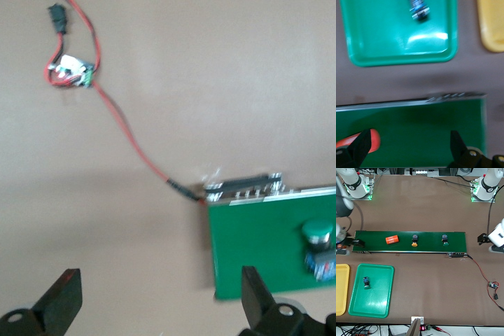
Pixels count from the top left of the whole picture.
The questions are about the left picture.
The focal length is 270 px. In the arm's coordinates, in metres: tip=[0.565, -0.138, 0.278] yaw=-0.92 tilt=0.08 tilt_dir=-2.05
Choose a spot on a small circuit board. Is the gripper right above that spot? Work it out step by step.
Small circuit board: pixel (69, 71)
Going straight down, the gripper lands at: (167, 181)
Offset right in the image ≈ -0.141 m
Offset up in the image ≈ 0.173 m
Image right, in the arm's axes = (cos(yaw), sin(yaw)) = (cos(-0.92), sin(-0.92)) = (0.606, -0.796)
Image up, in the arm's axes = (-sin(yaw), cos(yaw)) = (0.796, 0.606)
Move = offset right * image right + offset up * image up = -0.141 * (0.606, -0.796) + 0.173 * (0.796, 0.606) = (0.052, 0.217) m
Goal = tip + move = (0.565, -0.138) + (0.052, 0.217) = (0.617, 0.079) m
Length of the move = sqrt(0.052^2 + 0.217^2) = 0.223 m
Lined up (within 0.02 m)? 0.223 >= 0.02, so no
